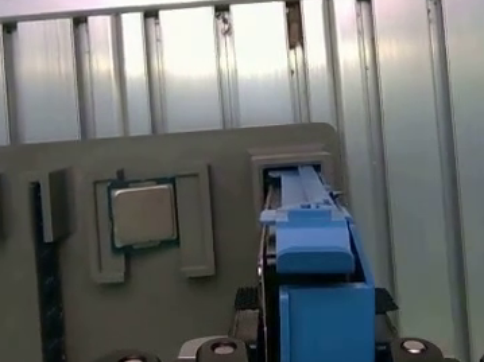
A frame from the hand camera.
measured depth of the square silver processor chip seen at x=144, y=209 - 28.1 cm
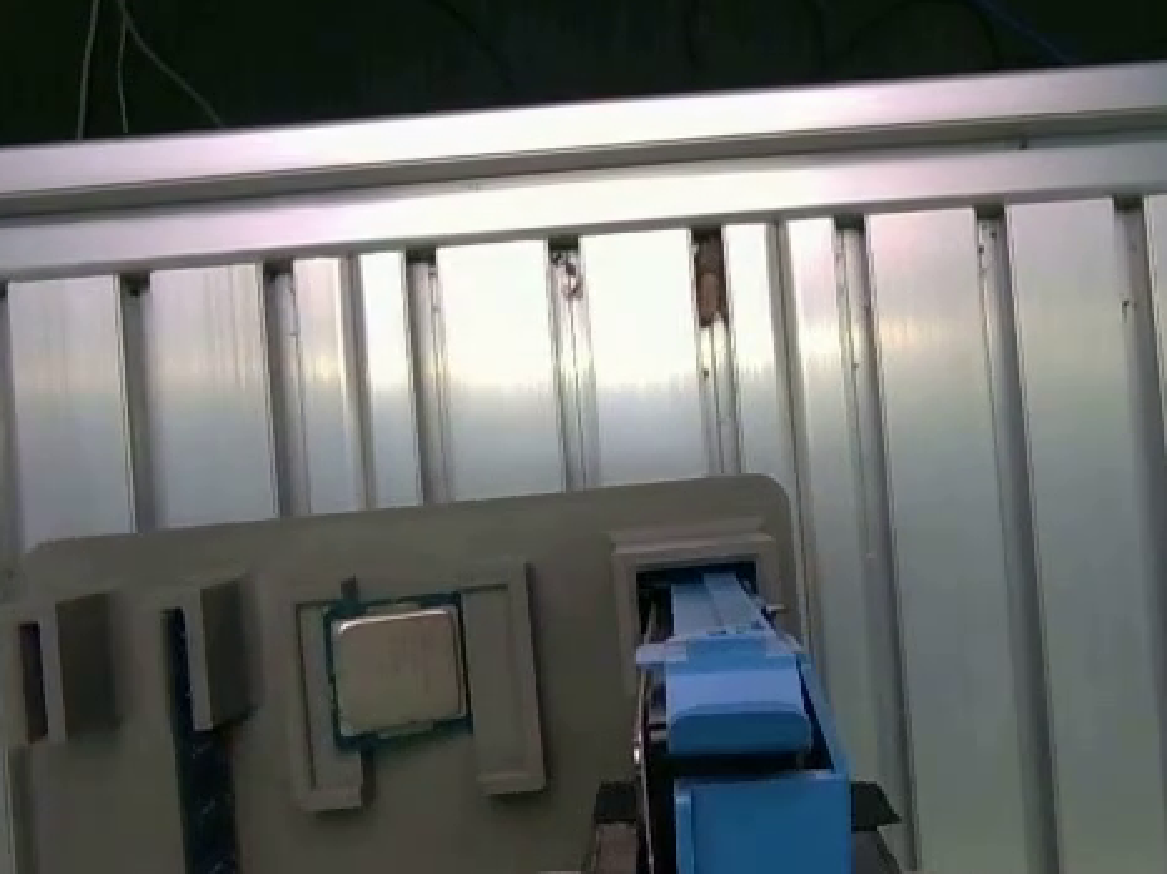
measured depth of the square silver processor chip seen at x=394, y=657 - 25.6 cm
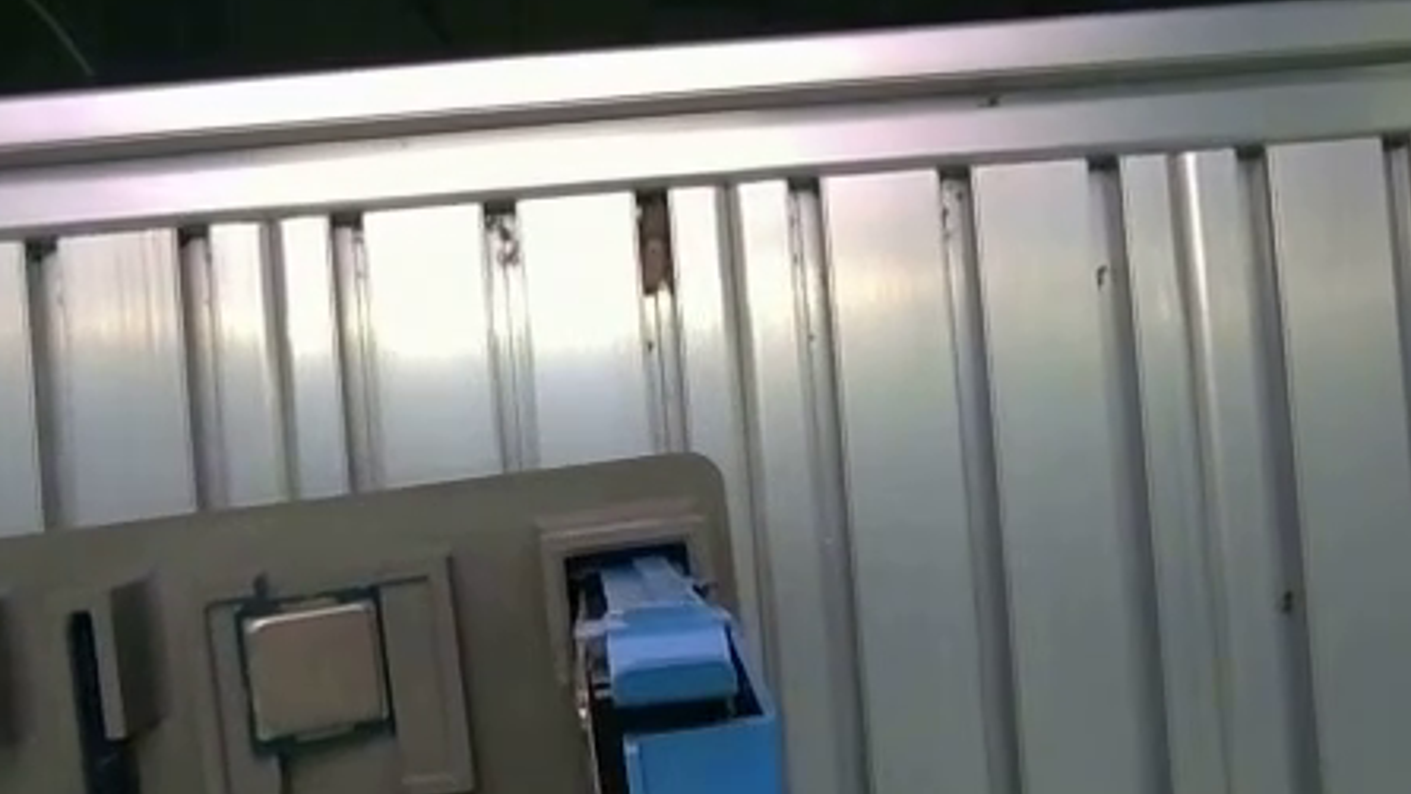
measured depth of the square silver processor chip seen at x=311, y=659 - 30.6 cm
